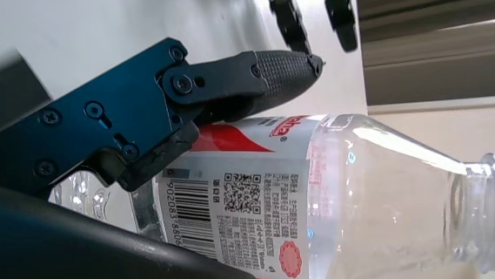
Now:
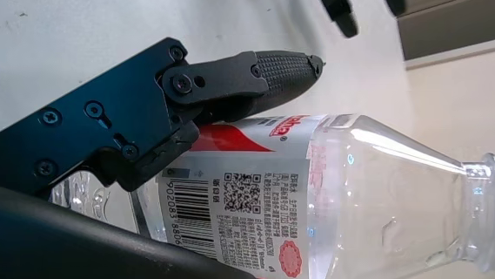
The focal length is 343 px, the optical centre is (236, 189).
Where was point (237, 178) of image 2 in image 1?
moved
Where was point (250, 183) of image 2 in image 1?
moved
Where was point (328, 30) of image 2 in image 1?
hidden
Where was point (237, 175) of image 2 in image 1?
moved
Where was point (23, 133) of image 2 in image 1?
on the gripper
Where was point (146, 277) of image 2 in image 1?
on the gripper
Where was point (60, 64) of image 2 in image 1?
out of view
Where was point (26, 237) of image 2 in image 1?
on the gripper
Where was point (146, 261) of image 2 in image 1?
on the gripper
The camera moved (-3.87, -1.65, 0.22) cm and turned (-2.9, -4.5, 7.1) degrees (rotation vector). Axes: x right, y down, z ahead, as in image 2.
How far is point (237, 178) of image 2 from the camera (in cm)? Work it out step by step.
In image 1: it moved, so can't triangulate
Depth ≈ 9.2 cm
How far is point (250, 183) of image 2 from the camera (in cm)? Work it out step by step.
In image 1: it moved, so can't triangulate
Depth ≈ 9.0 cm
